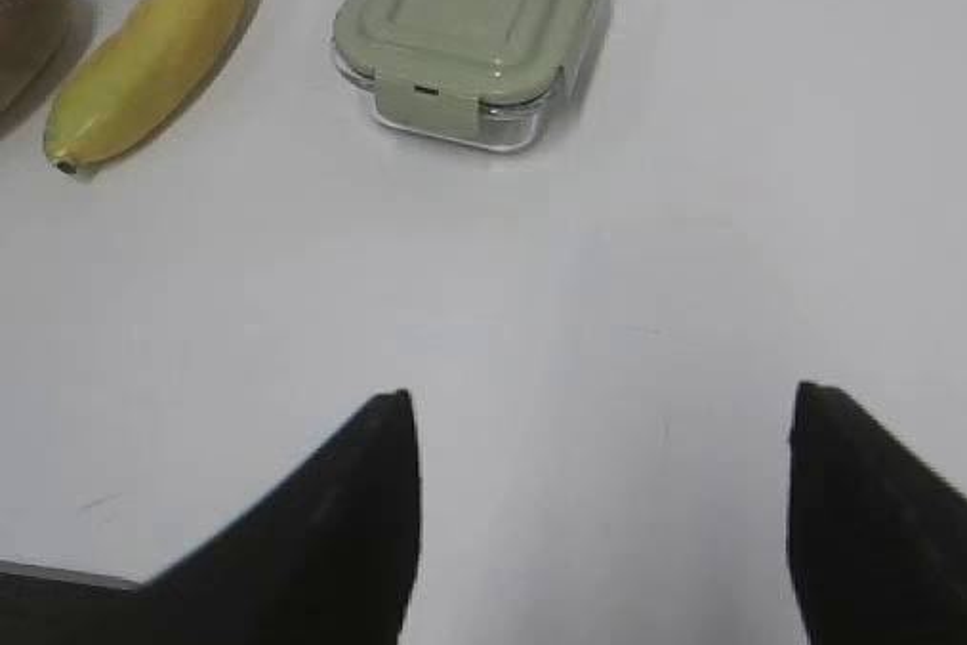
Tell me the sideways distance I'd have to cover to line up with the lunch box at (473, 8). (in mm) Probably 53 millimeters to the left.
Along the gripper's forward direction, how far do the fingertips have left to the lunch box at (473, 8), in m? 0.333 meters forward.
